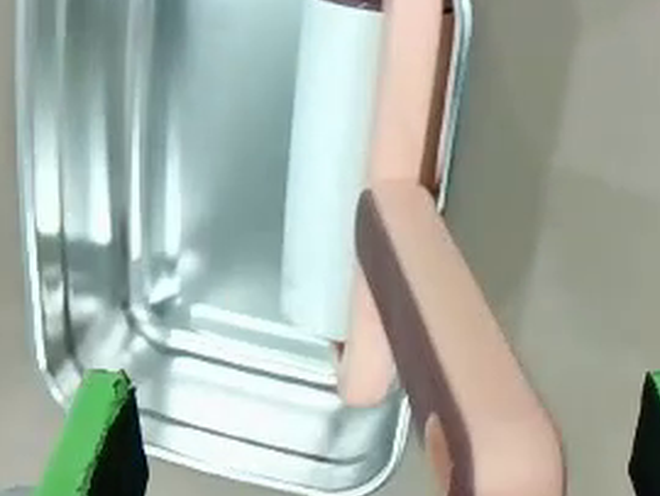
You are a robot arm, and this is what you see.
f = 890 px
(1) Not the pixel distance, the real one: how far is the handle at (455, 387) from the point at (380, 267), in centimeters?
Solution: 5.7 cm
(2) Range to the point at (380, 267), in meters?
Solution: 0.196 m
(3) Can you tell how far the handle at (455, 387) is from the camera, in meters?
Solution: 0.143 m
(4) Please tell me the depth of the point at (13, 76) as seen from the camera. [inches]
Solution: 12.4 in
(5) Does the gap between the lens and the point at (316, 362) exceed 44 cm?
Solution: No
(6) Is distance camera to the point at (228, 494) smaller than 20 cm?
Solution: No
